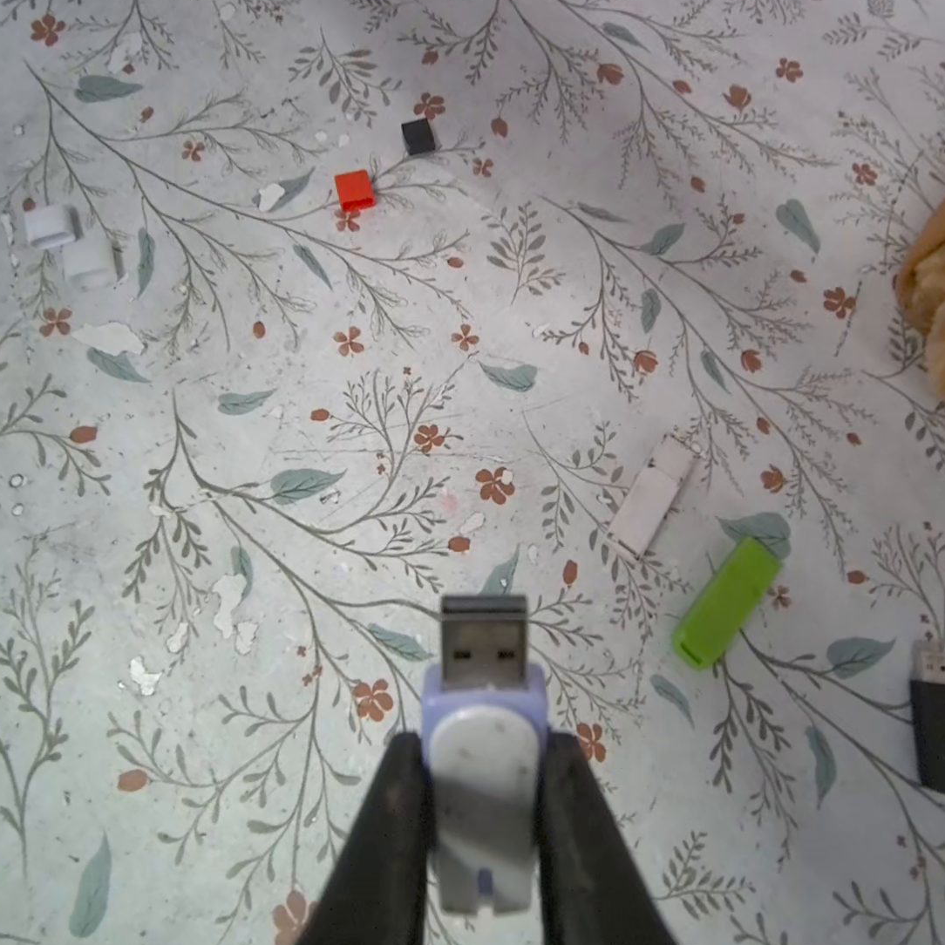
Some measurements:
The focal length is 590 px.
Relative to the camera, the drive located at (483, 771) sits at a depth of 8.6 cm.
